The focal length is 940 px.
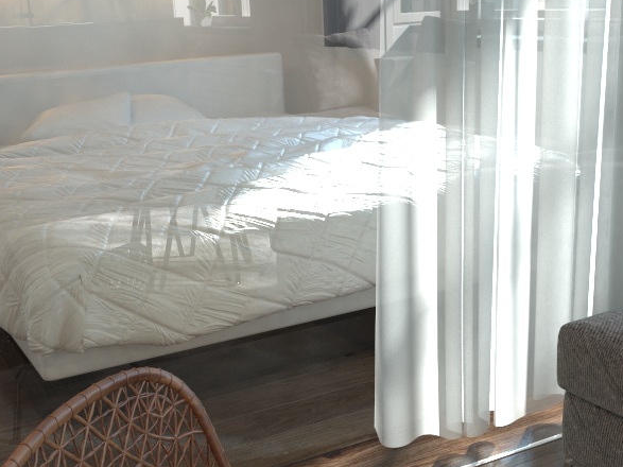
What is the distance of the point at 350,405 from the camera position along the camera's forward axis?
1971 millimetres

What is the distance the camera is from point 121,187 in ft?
5.33

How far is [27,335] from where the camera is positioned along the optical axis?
62.8 inches

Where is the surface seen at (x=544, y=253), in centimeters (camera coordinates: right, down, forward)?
(53, 5, 215)

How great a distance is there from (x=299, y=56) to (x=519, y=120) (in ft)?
1.82

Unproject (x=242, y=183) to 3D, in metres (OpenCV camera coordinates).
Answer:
(-0.13, -0.09, 1.74)

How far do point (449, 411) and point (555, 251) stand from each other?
440mm

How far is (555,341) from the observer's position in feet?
7.31

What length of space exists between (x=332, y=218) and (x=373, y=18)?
1.27 ft

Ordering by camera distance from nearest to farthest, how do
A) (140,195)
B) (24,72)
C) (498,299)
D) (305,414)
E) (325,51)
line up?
(24,72), (140,195), (325,51), (305,414), (498,299)

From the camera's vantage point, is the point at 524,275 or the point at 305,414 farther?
the point at 524,275

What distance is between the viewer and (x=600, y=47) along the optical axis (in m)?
2.10

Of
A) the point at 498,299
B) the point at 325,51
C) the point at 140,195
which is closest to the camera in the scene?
the point at 140,195

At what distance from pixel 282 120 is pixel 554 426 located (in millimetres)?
1078

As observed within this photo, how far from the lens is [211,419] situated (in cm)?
181

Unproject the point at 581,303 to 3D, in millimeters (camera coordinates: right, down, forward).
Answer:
(639, 166, 2243)

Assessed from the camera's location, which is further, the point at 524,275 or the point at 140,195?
the point at 524,275

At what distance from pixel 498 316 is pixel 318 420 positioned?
49 cm

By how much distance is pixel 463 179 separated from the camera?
1993 millimetres

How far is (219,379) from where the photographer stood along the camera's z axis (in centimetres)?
180

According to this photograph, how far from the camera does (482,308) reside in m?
2.09

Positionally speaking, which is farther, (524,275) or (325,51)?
(524,275)

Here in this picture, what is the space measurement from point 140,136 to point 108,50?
0.15 m
